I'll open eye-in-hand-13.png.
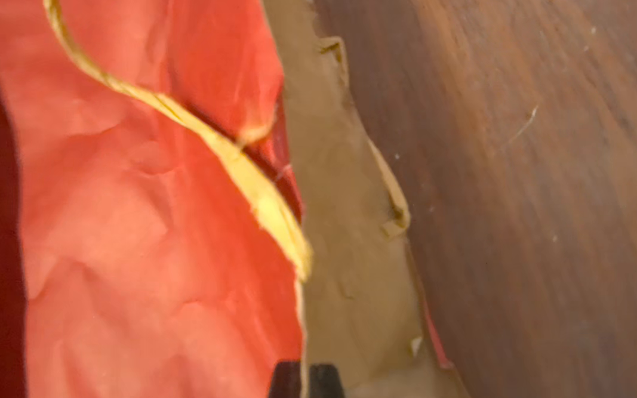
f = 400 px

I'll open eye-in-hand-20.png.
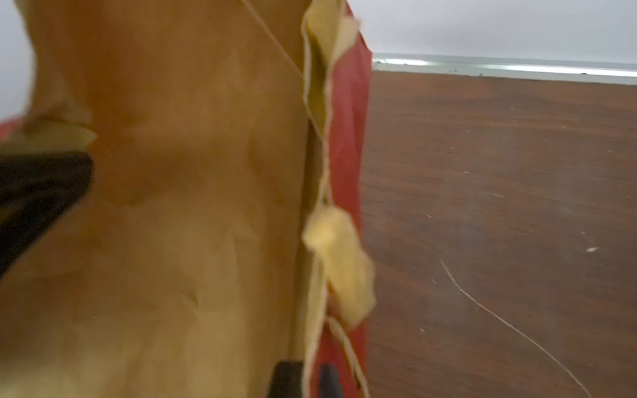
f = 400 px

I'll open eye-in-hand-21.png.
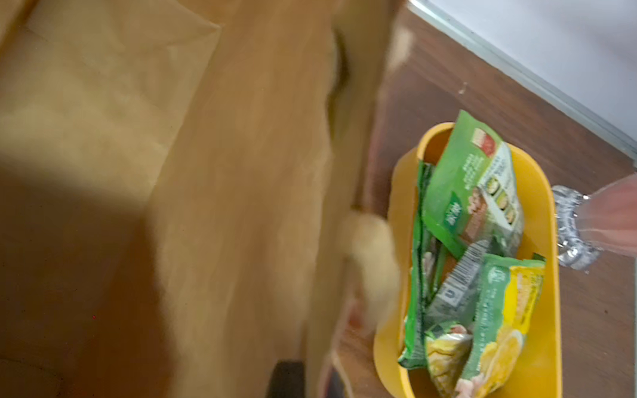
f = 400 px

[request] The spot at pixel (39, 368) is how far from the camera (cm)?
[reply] About 27.4 centimetres.
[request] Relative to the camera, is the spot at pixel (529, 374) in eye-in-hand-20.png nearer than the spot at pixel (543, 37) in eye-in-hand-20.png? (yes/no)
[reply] Yes.
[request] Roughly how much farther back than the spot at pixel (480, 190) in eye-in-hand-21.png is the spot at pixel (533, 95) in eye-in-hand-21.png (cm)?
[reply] About 19.6 centimetres.
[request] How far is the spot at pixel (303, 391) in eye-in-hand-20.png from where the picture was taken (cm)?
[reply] About 7.6 centimetres.
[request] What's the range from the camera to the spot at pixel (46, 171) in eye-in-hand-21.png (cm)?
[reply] About 26.3 centimetres.
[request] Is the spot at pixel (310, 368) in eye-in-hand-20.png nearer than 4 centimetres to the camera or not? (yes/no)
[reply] No.
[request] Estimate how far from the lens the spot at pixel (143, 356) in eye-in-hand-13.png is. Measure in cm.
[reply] About 15.2 centimetres.
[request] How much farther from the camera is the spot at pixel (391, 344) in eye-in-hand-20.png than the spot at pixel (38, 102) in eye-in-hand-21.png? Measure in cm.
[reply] 12.0 centimetres.
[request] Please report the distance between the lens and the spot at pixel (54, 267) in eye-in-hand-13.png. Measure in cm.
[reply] About 16.0 centimetres.
